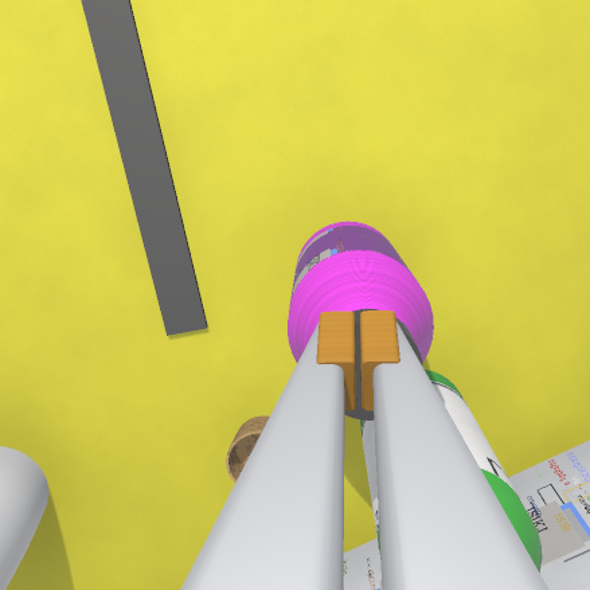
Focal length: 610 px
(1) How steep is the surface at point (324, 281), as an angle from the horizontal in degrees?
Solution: 64
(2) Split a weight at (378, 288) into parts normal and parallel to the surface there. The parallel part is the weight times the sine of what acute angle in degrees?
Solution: 64
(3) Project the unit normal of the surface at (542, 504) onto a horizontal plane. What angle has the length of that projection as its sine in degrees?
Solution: 90
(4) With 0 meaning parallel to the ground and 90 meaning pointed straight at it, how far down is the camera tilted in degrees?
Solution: 75
